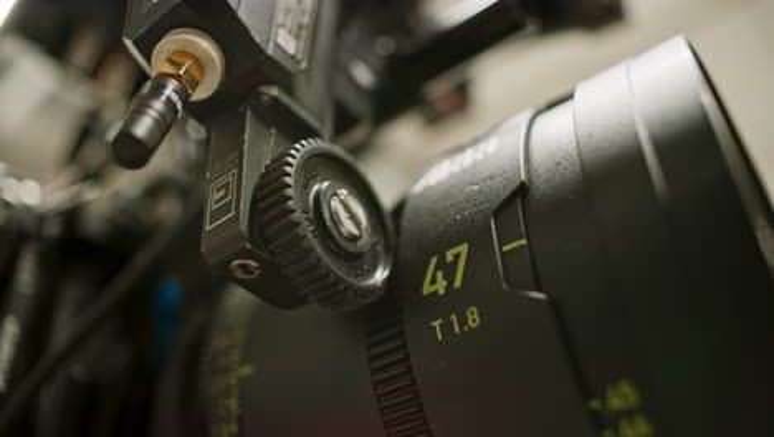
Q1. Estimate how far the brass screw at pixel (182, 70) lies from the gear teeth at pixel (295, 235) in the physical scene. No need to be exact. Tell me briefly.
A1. I'd say 4 cm.

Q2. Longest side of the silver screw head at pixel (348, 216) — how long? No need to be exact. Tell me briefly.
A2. Maybe 1 cm.

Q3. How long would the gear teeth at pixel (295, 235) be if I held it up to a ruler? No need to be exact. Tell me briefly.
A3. Best guess, 3 cm.

